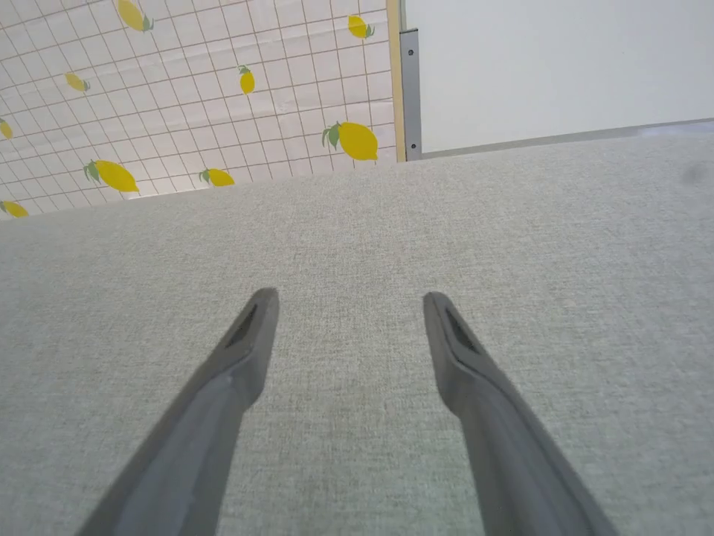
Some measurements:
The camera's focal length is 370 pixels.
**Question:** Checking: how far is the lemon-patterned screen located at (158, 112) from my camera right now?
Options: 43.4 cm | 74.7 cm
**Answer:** 74.7 cm

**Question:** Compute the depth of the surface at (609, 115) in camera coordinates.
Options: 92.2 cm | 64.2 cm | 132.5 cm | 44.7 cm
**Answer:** 92.2 cm

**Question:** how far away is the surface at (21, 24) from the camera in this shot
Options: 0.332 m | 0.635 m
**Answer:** 0.635 m

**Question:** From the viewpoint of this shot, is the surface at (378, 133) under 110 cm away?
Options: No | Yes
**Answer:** Yes

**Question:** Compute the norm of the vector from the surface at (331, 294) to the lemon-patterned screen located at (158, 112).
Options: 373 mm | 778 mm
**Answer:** 778 mm

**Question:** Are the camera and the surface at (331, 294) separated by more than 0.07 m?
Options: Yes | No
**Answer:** Yes

